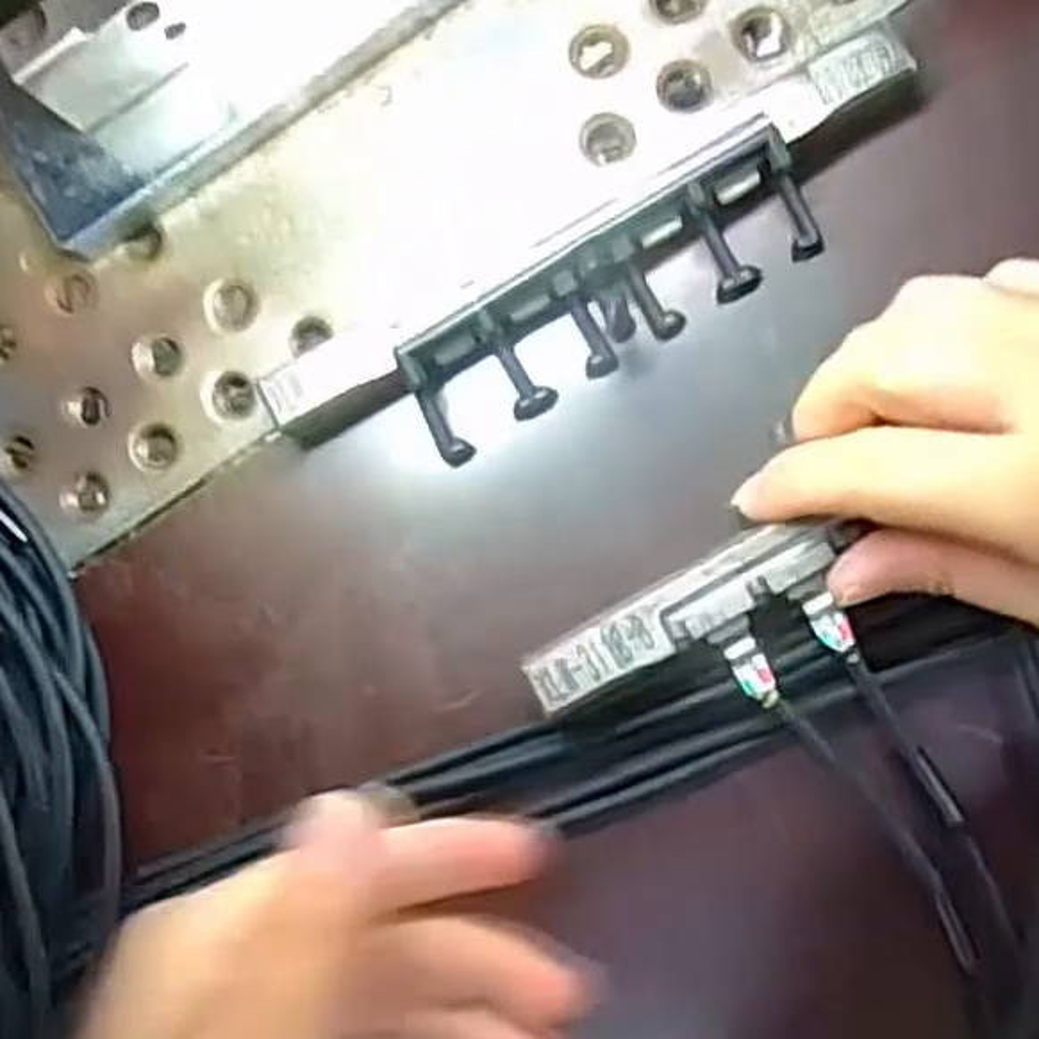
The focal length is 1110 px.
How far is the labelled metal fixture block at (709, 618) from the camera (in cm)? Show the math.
Edge pixels: (524, 661), (852, 540)
Physical size ≈ 8.4 cm
Size in pixels = √((852 − 524)² + (661 − 540)²) = 350 px
Distance from the camera = focal length × physical size / size in pixels = 1110 × 8.4 / 350 = 26.6 cm
